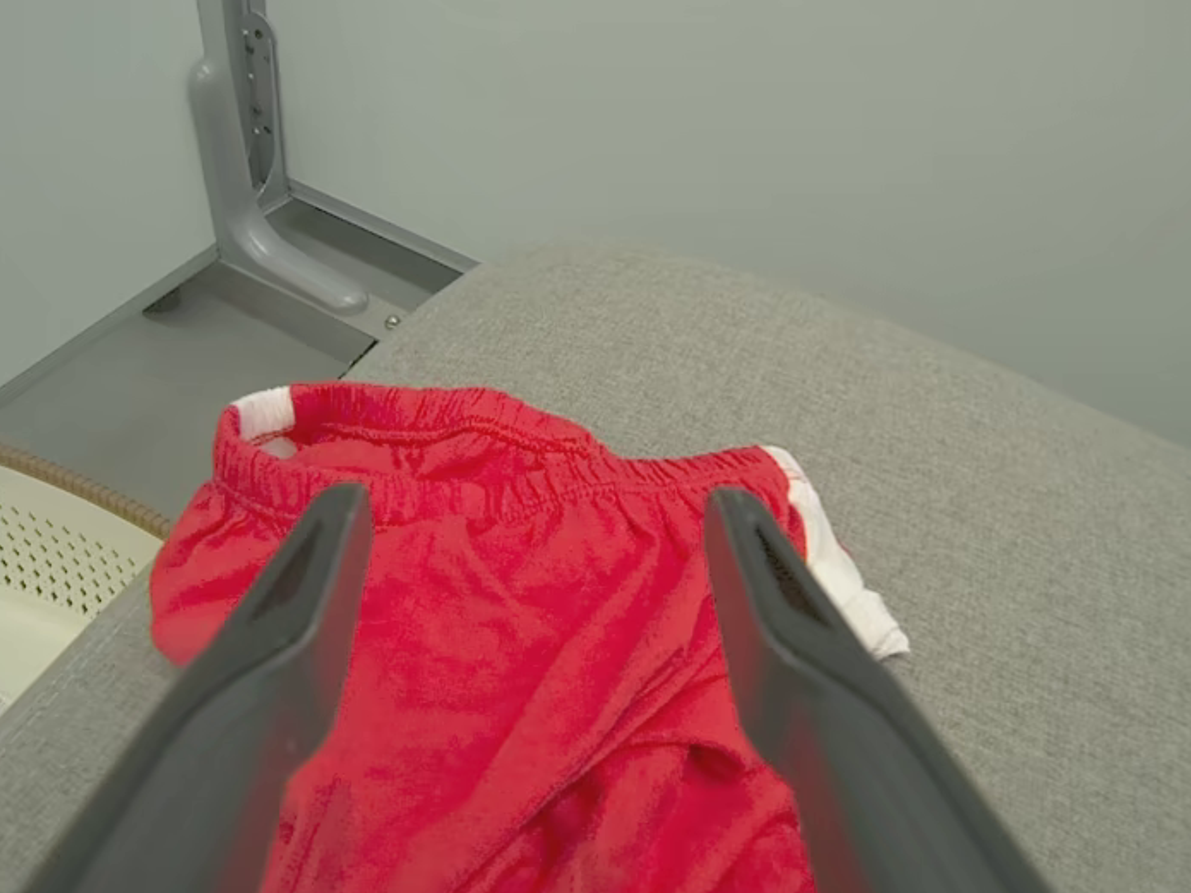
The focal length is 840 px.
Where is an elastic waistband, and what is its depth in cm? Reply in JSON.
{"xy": [328, 408], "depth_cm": 26.3}
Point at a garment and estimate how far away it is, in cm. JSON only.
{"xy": [540, 871], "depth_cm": 16.7}
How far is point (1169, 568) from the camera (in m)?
0.276
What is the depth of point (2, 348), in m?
0.620
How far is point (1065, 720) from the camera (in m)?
0.231
